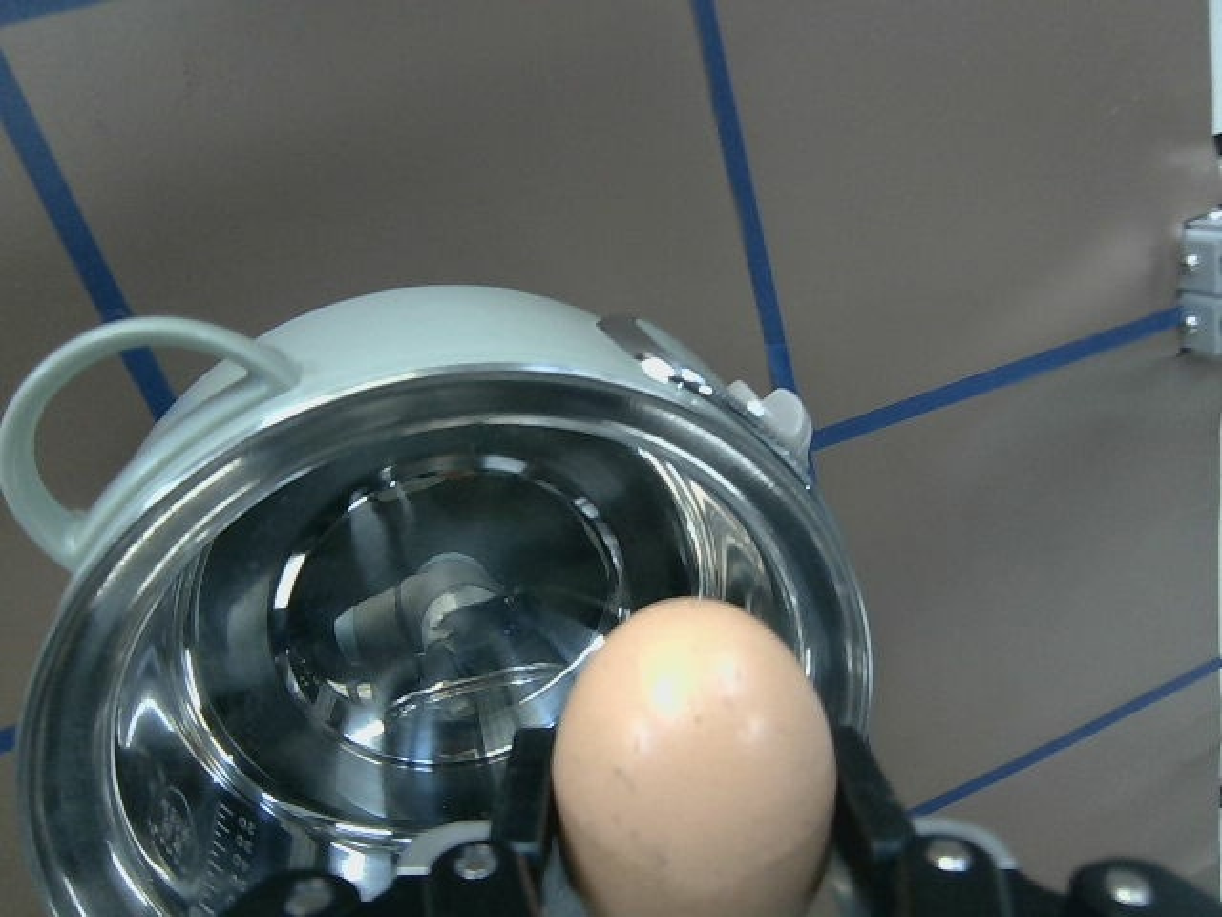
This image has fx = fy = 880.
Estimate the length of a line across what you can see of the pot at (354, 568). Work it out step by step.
Actual span ≈ 21.0 cm
Opposite edges: (53, 629), (840, 544)
Apparent span = √((840 - 53)² + (629 - 544)²) = 792 px
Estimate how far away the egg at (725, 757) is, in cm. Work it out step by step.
Actual span ≈ 4.5 cm
Opposite edges: (554, 757), (833, 757)
Apparent span = 833 - 554 = 279 px
Distance = focal length · actual span / apparent span = 880 · 4.5 / 279 = 14.2 cm
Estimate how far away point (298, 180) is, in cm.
31.4
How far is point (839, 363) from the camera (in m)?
0.397
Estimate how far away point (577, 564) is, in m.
0.342
